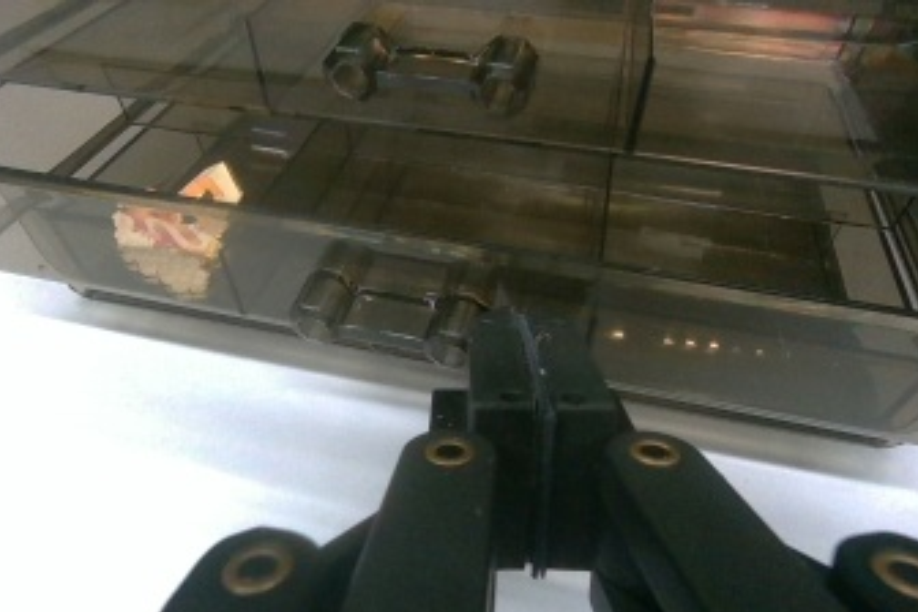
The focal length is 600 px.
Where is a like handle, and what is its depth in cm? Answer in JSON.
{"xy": [427, 66], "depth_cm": 10.3}
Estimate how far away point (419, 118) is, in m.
0.109
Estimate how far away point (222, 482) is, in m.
0.144
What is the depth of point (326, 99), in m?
0.114
